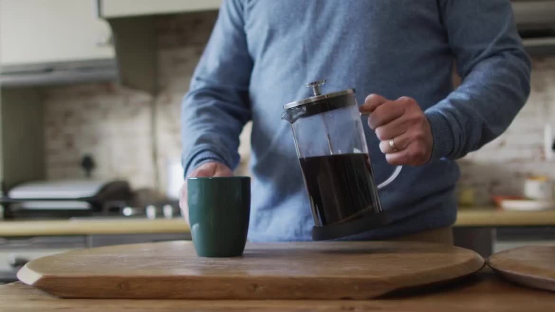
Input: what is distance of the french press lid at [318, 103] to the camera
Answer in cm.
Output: around 118.5cm
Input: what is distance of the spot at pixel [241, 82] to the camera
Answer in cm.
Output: around 160.5cm
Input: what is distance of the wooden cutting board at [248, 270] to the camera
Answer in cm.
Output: around 103.7cm
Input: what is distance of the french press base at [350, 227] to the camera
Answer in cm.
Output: around 122.1cm
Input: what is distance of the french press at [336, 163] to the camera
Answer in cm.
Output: around 124.6cm
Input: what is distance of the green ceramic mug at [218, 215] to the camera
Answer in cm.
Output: around 118.0cm
